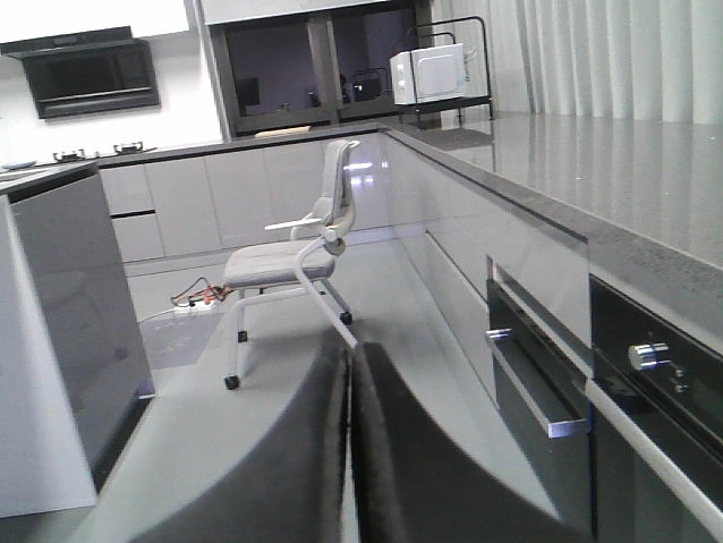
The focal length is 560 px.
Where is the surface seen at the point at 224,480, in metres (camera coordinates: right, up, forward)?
(-0.017, -0.026, 0.071)

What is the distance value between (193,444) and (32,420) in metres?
0.490

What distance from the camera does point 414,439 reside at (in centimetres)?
8.3

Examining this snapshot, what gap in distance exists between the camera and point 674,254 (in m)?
0.567

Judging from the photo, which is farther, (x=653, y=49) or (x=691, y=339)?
(x=653, y=49)

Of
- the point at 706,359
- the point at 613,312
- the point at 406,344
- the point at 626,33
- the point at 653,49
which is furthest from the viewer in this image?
the point at 406,344

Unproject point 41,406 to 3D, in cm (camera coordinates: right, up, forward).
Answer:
(-89.4, -37.6, 157.9)

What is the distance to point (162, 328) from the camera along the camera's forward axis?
9.613ft

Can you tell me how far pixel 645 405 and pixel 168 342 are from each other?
2.414 meters

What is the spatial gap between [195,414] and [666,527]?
167.1cm

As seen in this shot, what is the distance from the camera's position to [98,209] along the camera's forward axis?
198.1cm

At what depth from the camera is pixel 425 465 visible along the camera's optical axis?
77 millimetres

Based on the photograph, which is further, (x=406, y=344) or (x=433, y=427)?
(x=406, y=344)

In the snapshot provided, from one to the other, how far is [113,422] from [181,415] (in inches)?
9.41

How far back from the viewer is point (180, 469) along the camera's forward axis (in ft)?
5.749

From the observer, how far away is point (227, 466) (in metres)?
1.734

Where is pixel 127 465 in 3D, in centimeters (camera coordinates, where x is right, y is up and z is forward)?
(-74.3, -61.5, 181.0)

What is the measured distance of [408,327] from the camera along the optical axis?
2298mm

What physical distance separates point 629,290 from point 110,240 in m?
1.850

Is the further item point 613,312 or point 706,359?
point 613,312

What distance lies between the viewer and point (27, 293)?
1.482 metres

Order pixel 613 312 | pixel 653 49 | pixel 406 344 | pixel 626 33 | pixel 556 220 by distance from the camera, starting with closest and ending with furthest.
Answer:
pixel 613 312 < pixel 556 220 < pixel 653 49 < pixel 626 33 < pixel 406 344

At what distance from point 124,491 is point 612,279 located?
154.3 centimetres
